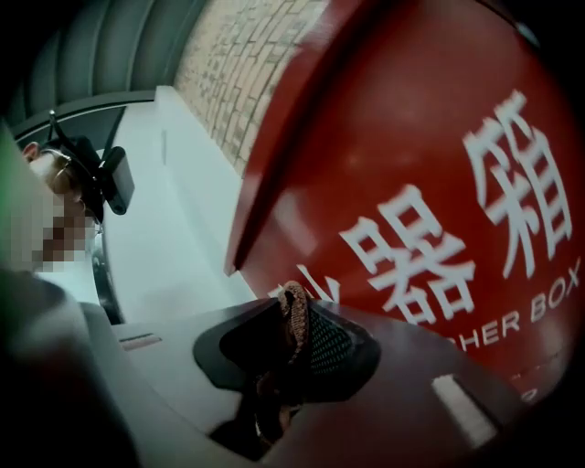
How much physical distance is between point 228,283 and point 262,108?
0.515 metres

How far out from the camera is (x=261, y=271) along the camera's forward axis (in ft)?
0.459

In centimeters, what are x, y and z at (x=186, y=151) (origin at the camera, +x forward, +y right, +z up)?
(44.9, -44.3, 33.1)

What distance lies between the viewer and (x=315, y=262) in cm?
8.4

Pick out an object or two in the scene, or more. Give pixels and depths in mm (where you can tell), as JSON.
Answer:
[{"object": "brick wall", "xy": [247, 64]}, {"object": "red fire extinguisher box", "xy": [430, 155]}, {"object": "brown cloth", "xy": [294, 315], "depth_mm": 99}]

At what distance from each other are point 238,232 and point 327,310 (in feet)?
0.305

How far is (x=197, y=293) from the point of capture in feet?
1.151

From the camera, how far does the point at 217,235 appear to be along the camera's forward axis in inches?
14.21

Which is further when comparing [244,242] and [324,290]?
[244,242]

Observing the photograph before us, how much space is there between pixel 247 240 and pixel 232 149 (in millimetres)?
458

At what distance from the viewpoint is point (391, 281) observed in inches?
2.20

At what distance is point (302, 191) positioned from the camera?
72 mm

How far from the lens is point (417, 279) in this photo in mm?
47

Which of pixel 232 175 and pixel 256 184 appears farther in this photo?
pixel 232 175

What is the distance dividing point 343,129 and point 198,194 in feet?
1.608

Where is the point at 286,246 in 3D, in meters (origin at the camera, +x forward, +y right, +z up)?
(0.097, -0.004, -0.011)

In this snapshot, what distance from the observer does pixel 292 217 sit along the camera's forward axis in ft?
0.274
